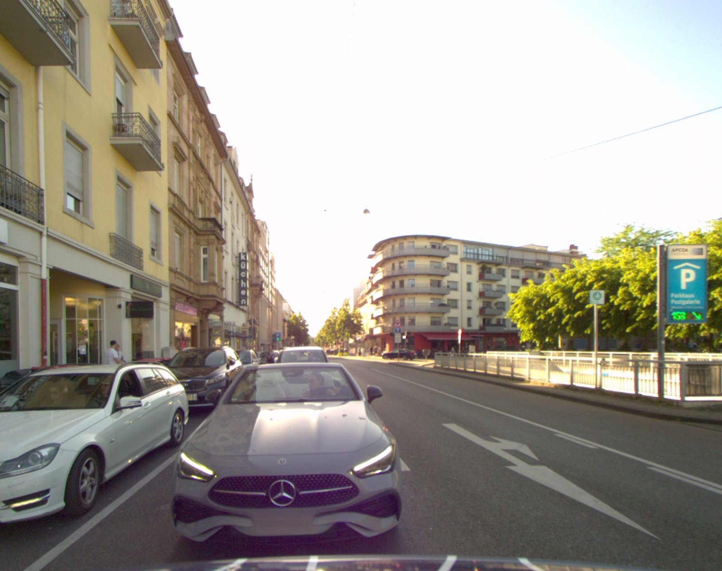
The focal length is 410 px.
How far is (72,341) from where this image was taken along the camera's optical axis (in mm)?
14193

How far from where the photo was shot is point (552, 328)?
1316 inches

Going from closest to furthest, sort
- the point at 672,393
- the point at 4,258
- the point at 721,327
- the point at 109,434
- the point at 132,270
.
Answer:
1. the point at 109,434
2. the point at 4,258
3. the point at 672,393
4. the point at 132,270
5. the point at 721,327

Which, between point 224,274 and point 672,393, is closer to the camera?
point 672,393

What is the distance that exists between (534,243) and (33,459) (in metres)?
87.4

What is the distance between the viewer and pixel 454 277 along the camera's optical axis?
66444mm

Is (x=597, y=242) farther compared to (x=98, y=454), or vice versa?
(x=597, y=242)

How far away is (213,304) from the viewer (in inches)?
908

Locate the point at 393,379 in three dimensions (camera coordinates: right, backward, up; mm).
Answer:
(1547, -20439, -4748)

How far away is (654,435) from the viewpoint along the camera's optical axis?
8123 millimetres

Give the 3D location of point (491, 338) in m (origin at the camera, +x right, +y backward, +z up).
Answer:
(21.04, -69.72, -9.13)

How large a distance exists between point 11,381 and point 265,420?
23.3ft

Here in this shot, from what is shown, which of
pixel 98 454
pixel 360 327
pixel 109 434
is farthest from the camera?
pixel 360 327

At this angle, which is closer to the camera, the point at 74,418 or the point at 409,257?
the point at 74,418

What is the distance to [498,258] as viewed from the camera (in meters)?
71.9

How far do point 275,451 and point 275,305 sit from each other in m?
73.7

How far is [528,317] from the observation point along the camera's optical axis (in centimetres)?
3441

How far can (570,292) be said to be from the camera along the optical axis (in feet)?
104

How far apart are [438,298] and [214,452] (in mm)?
63027

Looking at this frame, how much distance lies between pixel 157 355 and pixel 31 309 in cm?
828

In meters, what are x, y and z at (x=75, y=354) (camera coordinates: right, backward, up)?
(-10.68, -13.85, -2.48)

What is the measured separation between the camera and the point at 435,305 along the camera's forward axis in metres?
62.2

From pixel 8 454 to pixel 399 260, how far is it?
62240 millimetres
